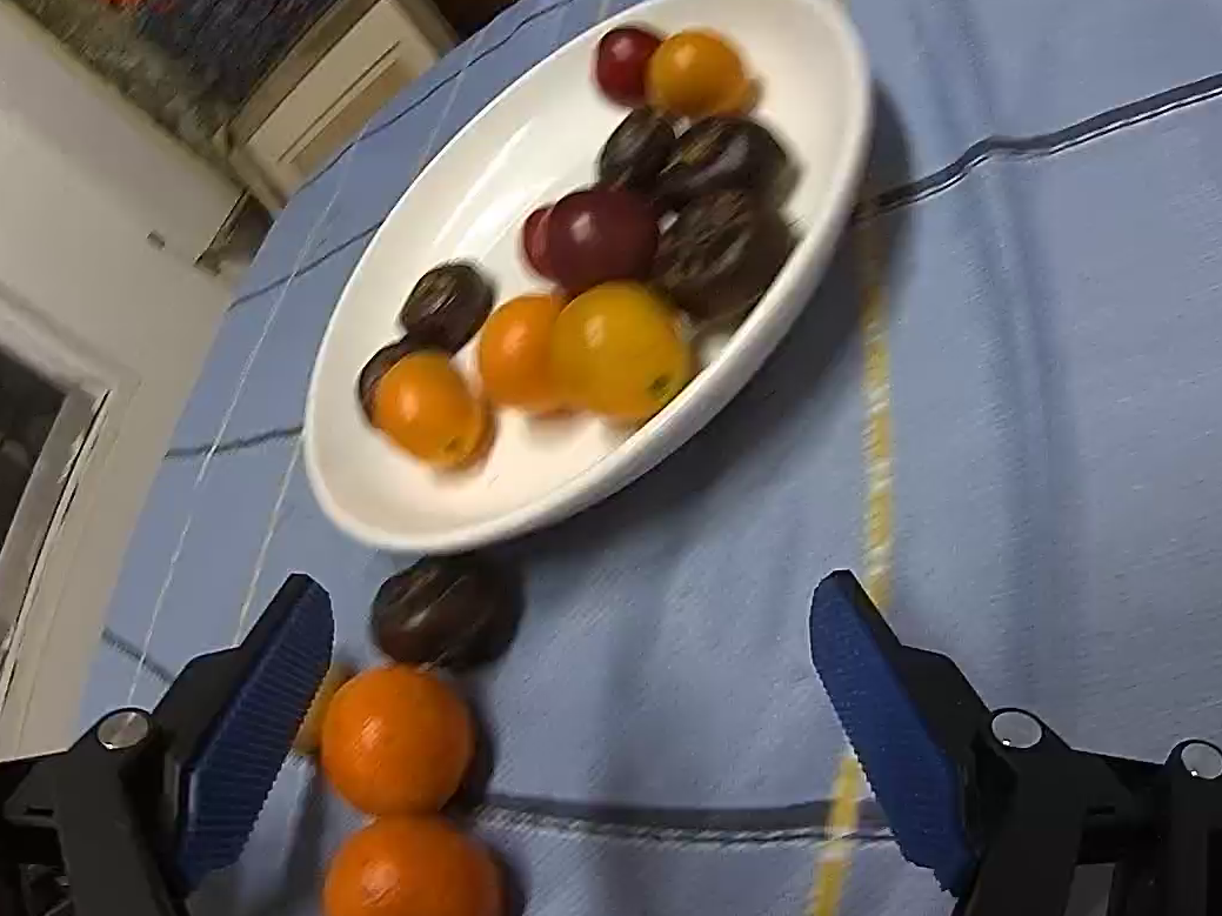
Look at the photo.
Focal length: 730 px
Q: Next, the distance between the dark fruit located at x=445, y=610 and the blue checked cloth located at x=1159, y=296. Tell me briefly.
A: Close to 19.7 cm.
Q: Which is farther out, the blue checked cloth located at x=1159, y=296 or the dark fruit located at x=445, y=610? Tell me briefly.
A: Farther: the dark fruit
Q: How much does the dark fruit located at x=445, y=610 measure along its longest side? Tell me briefly.
A: Best guess, 4.6 cm.
